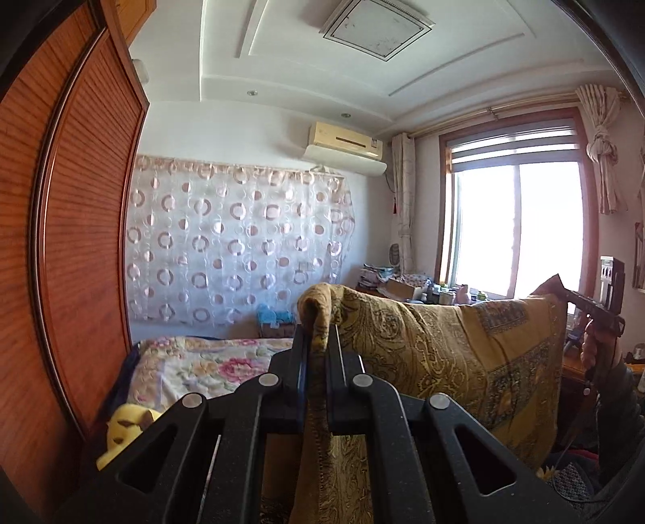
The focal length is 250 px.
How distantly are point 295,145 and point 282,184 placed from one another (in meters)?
0.41

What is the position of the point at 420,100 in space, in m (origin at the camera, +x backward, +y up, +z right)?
(-1.662, 1.502, 0.911)

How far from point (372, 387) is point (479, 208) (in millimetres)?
2219

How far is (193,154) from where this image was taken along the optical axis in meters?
1.75

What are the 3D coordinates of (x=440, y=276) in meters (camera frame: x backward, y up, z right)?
(-2.047, -0.040, 1.105)

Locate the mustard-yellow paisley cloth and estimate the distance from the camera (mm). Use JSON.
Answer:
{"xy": [444, 363], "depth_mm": 155}

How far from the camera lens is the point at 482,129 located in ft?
4.99

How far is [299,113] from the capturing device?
2.06 m

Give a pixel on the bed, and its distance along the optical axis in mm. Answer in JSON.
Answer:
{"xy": [210, 363], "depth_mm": 1167}

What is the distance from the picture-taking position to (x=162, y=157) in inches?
64.33

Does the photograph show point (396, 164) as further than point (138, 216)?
Yes

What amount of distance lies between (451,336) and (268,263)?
2042 mm

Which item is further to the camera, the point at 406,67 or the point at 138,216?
the point at 138,216

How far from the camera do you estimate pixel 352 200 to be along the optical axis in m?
2.38

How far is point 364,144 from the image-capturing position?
86.88 inches

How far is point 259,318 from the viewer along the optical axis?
2116 mm

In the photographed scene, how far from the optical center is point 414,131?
210.8 centimetres

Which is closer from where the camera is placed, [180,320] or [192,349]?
[192,349]

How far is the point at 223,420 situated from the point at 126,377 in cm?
119.9
